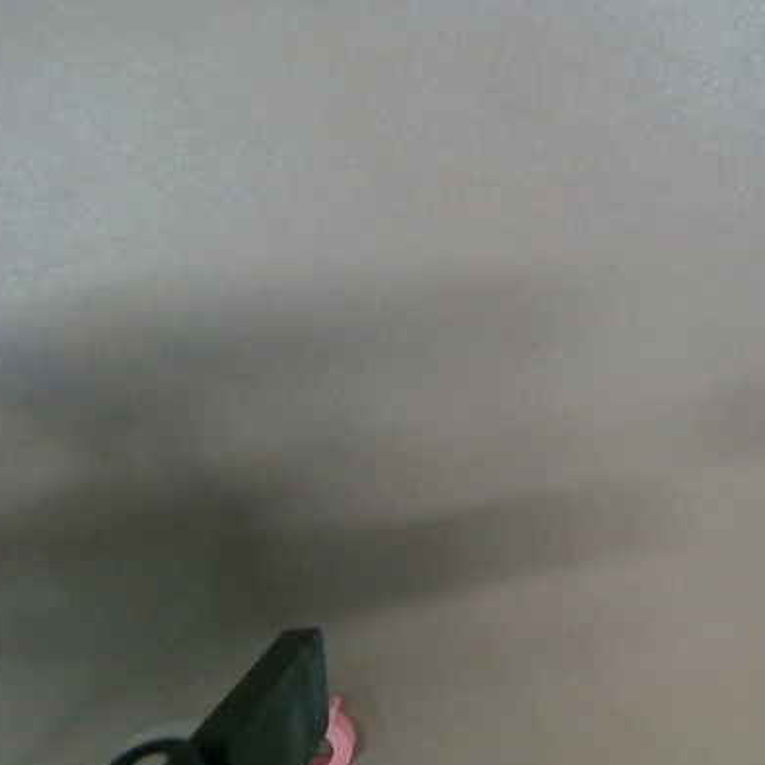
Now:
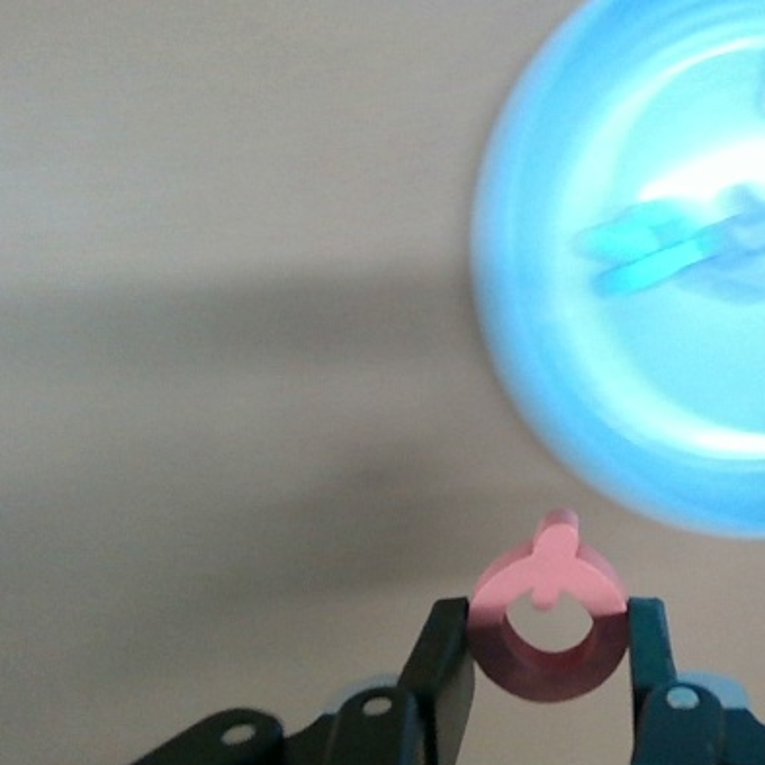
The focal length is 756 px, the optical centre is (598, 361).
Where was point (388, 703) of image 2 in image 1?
on the gripper
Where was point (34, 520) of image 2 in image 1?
[495, 157]
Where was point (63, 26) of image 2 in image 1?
out of view
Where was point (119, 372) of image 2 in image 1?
out of view
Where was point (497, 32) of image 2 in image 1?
out of view
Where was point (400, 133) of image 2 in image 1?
out of view
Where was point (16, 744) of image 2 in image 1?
[494, 399]
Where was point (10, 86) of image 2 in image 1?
out of view
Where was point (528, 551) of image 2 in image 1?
moved
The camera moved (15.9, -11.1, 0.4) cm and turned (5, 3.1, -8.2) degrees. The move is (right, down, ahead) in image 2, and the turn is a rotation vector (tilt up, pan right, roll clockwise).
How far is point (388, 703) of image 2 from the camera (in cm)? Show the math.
Match in image 1: it moves with the camera, so can't triangulate
Estimated depth: about 11.6 cm
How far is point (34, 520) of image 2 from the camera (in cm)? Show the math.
Match in image 1: (495, 157)
Lens distortion: too large to triangulate
Estimated depth: about 26.6 cm
